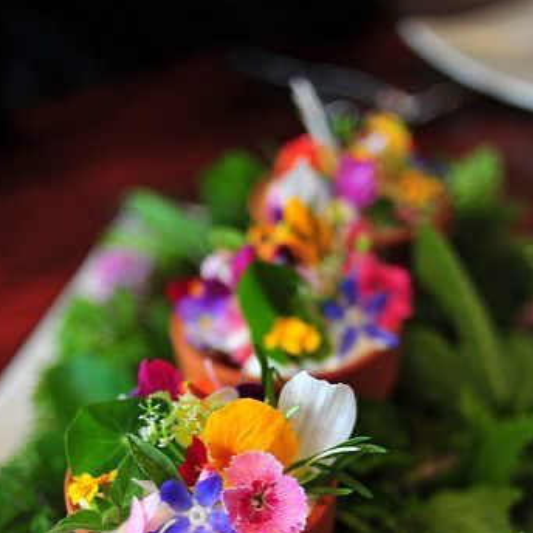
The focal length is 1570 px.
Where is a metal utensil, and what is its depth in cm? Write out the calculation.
Position in the image: (350, 84)
Opposite edges: (230, 56), (459, 106)
Apparent size = √((459 − 230)² + (106 − 56)²) = 234 px
Actual size ≈ 11.0 cm
Depth = focal length × actual size ÷ apparent size = 1570 × 11.0 ÷ 234 = 73.8 cm
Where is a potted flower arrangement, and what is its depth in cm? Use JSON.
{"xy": [209, 502], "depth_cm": 35.8}
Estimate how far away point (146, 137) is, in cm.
69.1
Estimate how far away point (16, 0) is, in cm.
81.4
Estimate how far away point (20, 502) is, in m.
0.435
